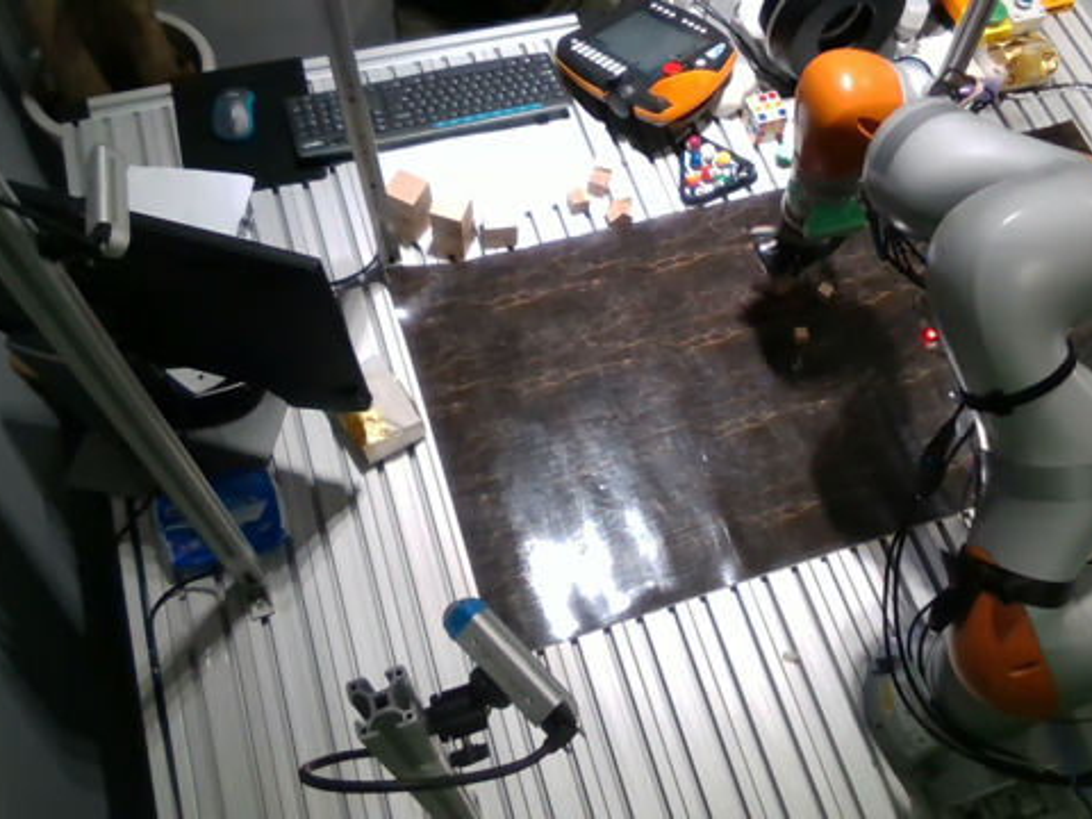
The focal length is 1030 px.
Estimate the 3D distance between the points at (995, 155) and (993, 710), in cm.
52.0
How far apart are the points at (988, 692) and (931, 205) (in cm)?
46.5
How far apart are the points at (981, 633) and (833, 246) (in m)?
0.694
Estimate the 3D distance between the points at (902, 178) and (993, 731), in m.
0.539
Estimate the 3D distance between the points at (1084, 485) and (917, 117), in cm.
39.3
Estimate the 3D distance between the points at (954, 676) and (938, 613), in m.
0.063
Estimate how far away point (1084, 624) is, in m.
0.954
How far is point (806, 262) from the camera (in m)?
1.516
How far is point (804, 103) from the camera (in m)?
1.184
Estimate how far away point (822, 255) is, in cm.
150.6
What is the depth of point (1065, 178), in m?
0.867
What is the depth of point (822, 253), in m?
1.506
